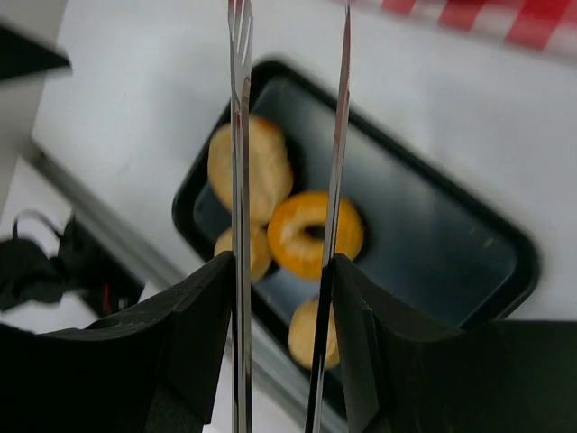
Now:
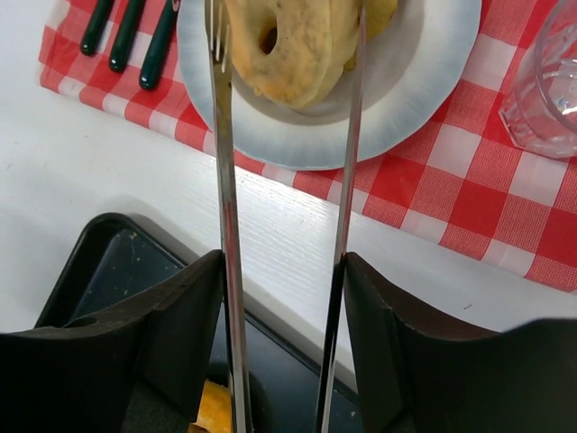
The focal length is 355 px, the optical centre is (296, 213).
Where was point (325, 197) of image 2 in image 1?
[465, 29]
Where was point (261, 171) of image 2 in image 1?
[404, 15]
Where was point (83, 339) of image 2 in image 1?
on the gripper
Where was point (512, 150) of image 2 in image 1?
out of view
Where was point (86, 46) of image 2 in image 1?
out of view
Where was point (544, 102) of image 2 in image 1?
out of view
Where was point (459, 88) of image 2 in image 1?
out of view
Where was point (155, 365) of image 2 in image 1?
on the gripper
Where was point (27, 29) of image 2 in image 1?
out of view
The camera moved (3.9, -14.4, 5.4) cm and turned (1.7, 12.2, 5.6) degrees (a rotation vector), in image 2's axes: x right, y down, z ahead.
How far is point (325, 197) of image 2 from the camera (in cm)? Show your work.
Match in image 1: (465, 29)
Lens distortion: small
Corrected for the turn = (465, 29) rotated by (-1.7, -12.2, -5.6) degrees = (362, 43)
Disparity in y = 43 - 197 = -154 px
Pixels from centre = 43 - 213 = -170 px
Depth = (focal length * move down - pixels from centre * move ahead) / disparity = (355 * (-14.4) - (-170) * 5.4) / (-154) = (-5112 - (-918)) / (-154) = -4194 / (-154) = 27.2 cm
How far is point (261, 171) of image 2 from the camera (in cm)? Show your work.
Match in image 1: (404, 15)
Lens distortion: small
Corrected for the turn = (404, 15) rotated by (-1.7, -12.2, -5.6) degrees = (306, 30)
Disparity in y = 30 - 171 = -141 px
Pixels from centre = 30 - 213 = -183 px
Depth = (focal length * move down - pixels from centre * move ahead) / disparity = (355 * (-14.4) - (-183) * 5.4) / (-141) = (-5112 - (-988.2)) / (-141) = -4123.8 / (-141) = 29.2 cm
